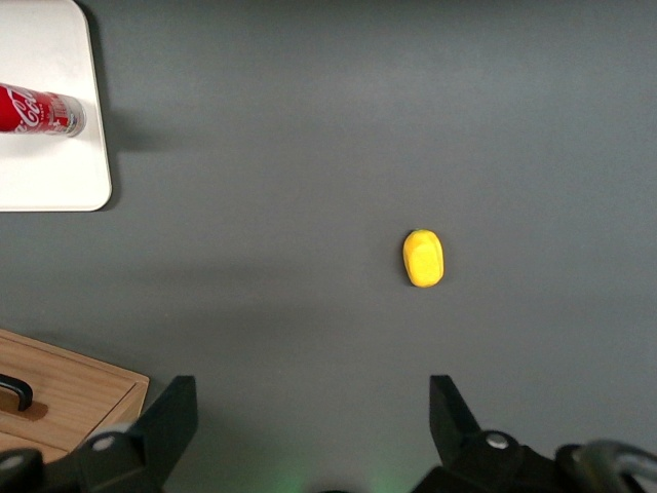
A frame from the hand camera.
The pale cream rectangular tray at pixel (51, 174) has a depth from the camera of 53.6 cm.
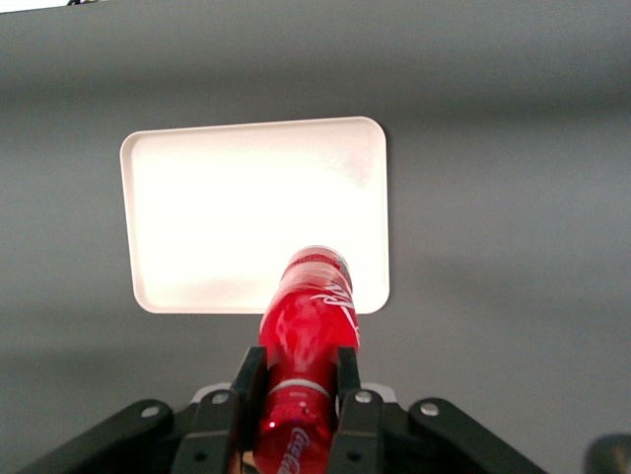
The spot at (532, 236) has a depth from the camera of 50.3 cm.
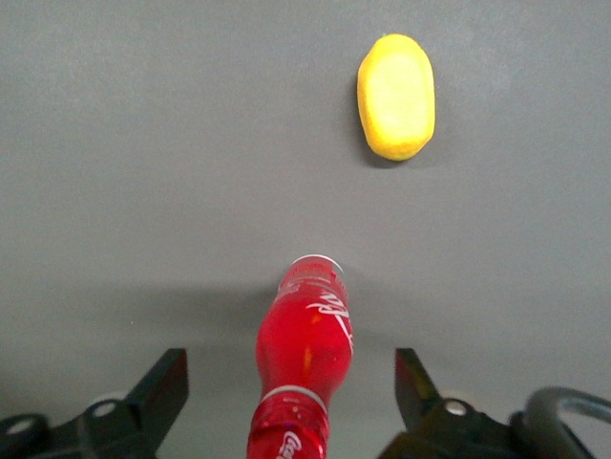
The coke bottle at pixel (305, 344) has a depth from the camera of 15.9 cm.
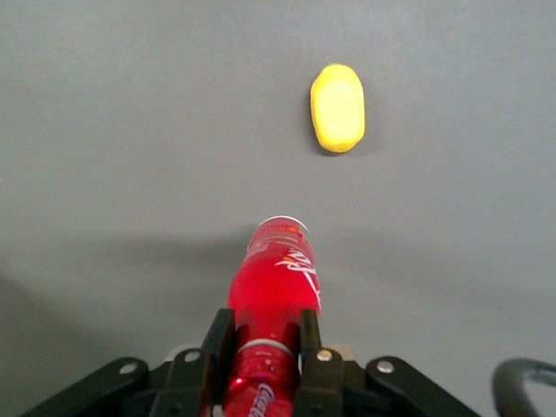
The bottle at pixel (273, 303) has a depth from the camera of 16.2 cm.
